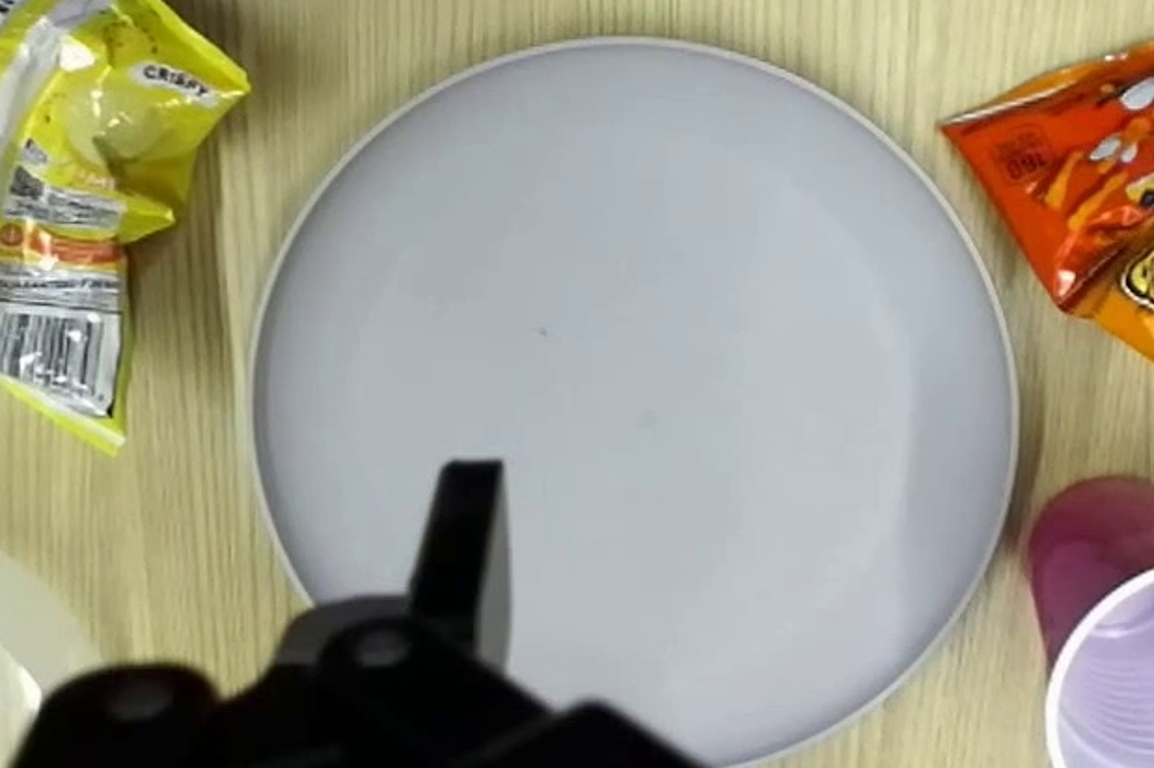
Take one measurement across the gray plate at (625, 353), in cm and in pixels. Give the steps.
True span ≈ 26.3 cm
Edges: (291, 225), (999, 528)
Apparent span = sqrt((999 - 291)^2 + (528 - 225)^2) = 770 px
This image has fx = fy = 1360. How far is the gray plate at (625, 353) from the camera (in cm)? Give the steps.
Depth = focal length * true span / apparent span = 1360 * 26.3 / 770 = 46.5 cm
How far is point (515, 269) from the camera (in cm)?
47.1
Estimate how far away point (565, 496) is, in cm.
48.8
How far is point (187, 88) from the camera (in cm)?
42.6
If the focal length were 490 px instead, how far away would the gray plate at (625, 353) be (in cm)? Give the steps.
Depth = focal length * true span / apparent span = 490 * 26.3 / 770 = 16.7 cm
